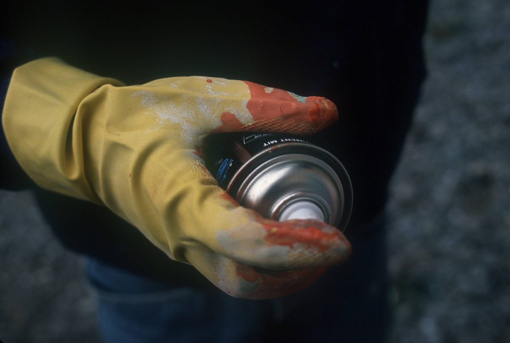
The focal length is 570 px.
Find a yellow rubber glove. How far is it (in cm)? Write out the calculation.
Pixel: (171, 168)
Edges: (10, 84), (344, 257)
Apparent span = sqrt((344 - 10)^2 + (257 - 84)^2) = 376 px
True span ≈ 21.4 cm
Depth = focal length * true span / apparent span = 570 * 21.4 / 376 = 32.4 cm
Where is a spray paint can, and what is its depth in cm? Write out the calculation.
Pixel: (281, 176)
Edges: (206, 150), (351, 202)
Apparent span = sqrt((351 - 206)^2 + (202 - 150)^2) = 154 px
True span ≈ 8.2 cm
Depth = focal length * true span / apparent span = 570 * 8.2 / 154 = 30.4 cm
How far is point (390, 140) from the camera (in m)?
0.438
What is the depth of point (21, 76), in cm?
35.8
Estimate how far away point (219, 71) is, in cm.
40.6
